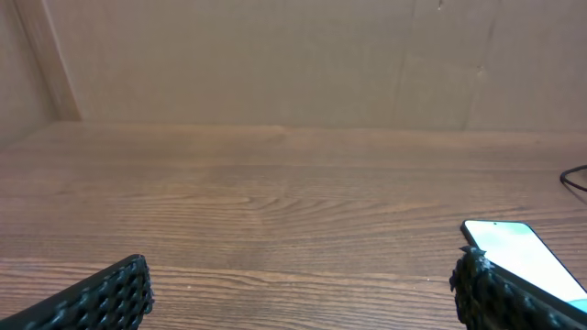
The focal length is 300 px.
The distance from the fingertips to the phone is 0.319 m.
